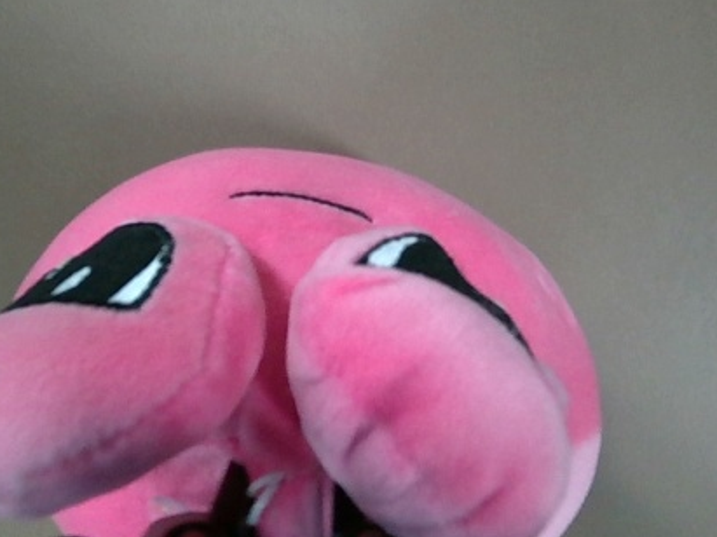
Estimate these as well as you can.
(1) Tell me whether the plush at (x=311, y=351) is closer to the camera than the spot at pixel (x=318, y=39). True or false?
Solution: True.
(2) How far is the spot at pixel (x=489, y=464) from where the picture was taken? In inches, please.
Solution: It's 4.4 inches away.
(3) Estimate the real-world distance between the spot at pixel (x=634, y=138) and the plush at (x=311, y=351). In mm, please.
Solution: It's about 196 millimeters.
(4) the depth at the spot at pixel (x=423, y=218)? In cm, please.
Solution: Roughly 22.8 centimeters from the viewpoint.
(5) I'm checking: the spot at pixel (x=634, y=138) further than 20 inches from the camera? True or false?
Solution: False.
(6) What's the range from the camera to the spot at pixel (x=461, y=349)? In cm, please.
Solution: That's 12.1 centimeters.
